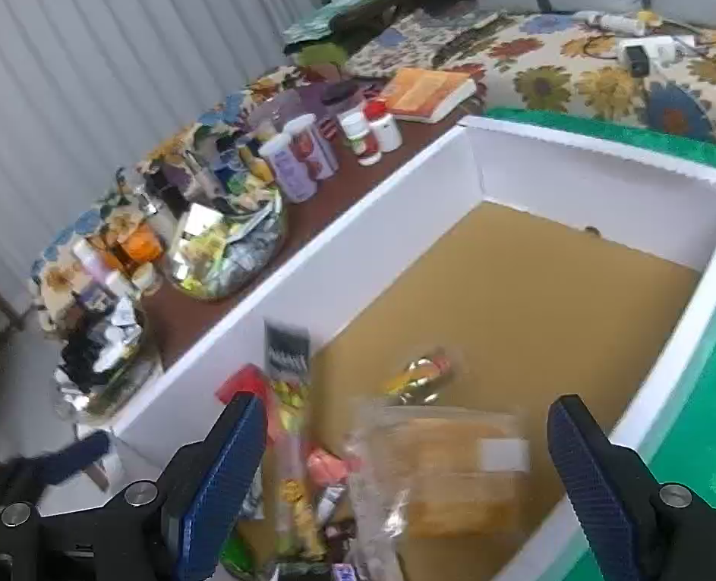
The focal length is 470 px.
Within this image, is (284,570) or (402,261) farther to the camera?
(402,261)

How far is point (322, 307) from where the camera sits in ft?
1.477

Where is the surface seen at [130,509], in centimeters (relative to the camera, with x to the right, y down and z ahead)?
(-4.5, 4.3, 7.7)

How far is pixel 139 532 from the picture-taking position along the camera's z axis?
0.072 m

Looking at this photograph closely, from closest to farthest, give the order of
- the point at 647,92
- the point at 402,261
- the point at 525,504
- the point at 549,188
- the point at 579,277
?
the point at 525,504
the point at 579,277
the point at 549,188
the point at 402,261
the point at 647,92

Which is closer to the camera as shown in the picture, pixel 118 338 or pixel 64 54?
pixel 118 338

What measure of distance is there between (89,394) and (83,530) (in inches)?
26.16

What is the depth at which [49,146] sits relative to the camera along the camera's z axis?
2229mm

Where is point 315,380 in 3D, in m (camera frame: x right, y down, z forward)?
(-0.041, 0.085, 0.439)

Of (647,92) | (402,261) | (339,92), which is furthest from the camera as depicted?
(339,92)

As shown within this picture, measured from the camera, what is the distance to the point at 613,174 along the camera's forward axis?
353 mm

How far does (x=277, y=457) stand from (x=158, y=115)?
2719 mm

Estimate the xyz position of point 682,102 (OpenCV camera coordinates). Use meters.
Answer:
(0.561, -0.329, 0.625)

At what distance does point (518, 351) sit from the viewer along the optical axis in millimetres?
370

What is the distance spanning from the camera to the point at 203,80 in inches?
101.15

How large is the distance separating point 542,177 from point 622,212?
9.3cm

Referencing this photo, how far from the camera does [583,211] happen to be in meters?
0.410

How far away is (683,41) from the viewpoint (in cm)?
72.2

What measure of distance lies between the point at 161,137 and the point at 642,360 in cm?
286.7

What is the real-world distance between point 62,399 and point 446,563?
26.04 inches

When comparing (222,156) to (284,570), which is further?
(222,156)

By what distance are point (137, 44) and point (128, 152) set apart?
0.661m

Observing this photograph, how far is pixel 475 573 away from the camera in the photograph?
264 mm
